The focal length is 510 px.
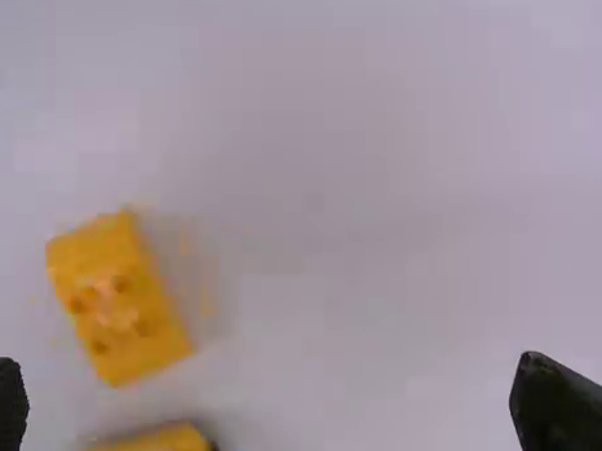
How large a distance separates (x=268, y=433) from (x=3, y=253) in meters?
0.13

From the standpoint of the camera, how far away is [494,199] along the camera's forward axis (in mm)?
217

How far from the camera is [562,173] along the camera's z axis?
0.22 metres

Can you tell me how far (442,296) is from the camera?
22.0 cm

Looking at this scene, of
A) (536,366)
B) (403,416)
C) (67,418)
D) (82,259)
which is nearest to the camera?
(536,366)

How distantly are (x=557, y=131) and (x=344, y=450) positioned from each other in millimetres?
162

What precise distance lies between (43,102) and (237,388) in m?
0.14

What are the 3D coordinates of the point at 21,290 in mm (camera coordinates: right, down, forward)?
(-109, 25, 191)

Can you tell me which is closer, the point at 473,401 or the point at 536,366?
the point at 536,366

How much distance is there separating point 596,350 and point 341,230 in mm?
128

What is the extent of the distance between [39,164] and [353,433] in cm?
16.9

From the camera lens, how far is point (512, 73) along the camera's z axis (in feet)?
0.69

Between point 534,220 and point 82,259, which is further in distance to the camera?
point 534,220

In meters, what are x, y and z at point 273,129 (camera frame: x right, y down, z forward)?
(-0.011, -0.038, 0.198)

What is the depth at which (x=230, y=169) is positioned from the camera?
198 mm

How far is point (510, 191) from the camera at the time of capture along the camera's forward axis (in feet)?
0.71

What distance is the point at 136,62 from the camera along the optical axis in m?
0.19

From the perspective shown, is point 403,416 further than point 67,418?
Yes

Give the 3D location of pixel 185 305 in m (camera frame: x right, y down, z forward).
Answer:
(-0.047, 0.032, 0.203)

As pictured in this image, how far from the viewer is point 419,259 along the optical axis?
21.5cm

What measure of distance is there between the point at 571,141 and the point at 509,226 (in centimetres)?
4.4

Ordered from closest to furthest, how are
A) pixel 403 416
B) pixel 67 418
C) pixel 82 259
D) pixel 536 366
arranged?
1. pixel 536 366
2. pixel 82 259
3. pixel 67 418
4. pixel 403 416

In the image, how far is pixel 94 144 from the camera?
0.19m
